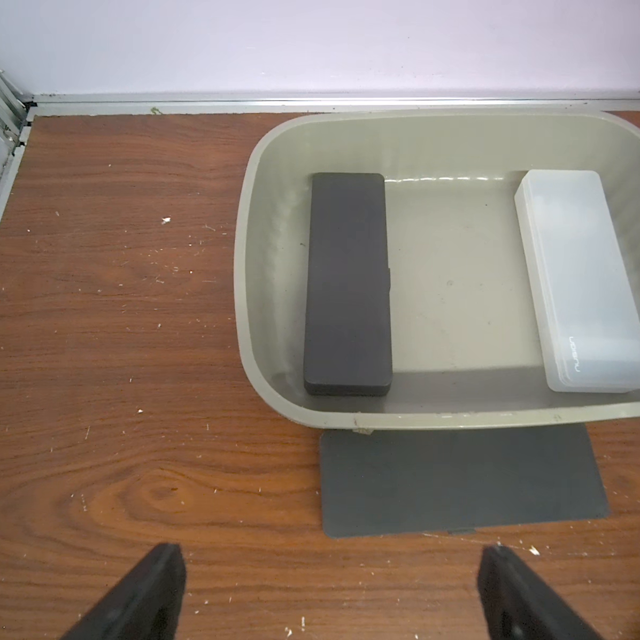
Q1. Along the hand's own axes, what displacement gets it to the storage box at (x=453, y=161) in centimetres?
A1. right 12.0 centimetres / up 7.2 centimetres / forward 32.2 centimetres

